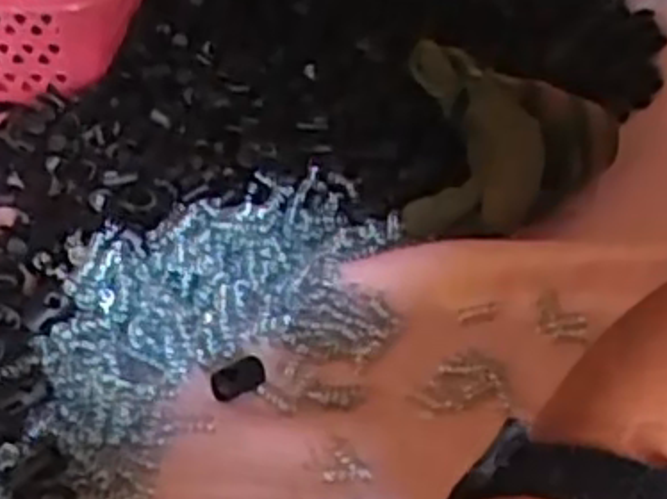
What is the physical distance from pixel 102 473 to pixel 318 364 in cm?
9.4

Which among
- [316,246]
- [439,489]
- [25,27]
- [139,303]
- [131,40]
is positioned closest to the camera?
[439,489]

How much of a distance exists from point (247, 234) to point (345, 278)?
46 millimetres

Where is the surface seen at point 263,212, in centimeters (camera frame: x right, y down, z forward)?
(-3.2, -1.6, 46.4)

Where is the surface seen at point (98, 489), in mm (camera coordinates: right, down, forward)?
(-79, 80, 349)

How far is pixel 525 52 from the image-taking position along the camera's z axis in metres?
0.597

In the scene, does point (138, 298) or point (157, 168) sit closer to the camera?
point (138, 298)

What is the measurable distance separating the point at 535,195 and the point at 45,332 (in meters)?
0.227

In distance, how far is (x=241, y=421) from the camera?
1.247ft

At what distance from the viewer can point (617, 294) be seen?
0.436m

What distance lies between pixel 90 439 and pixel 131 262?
86 millimetres

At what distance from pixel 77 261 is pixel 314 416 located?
11.8cm

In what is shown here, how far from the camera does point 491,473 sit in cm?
26.0

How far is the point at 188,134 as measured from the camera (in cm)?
52.2

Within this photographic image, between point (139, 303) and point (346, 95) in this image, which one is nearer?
point (139, 303)

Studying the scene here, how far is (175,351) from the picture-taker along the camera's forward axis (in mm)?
404

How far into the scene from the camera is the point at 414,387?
400 mm

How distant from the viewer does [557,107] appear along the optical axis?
49.9cm

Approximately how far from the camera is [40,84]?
1.842 ft

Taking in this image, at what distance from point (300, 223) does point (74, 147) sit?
131 millimetres

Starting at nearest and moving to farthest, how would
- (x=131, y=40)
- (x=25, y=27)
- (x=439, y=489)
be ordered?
1. (x=439, y=489)
2. (x=25, y=27)
3. (x=131, y=40)

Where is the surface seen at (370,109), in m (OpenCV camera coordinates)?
(0.019, -0.073, 0.541)

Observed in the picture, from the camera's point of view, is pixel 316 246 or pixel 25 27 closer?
pixel 316 246
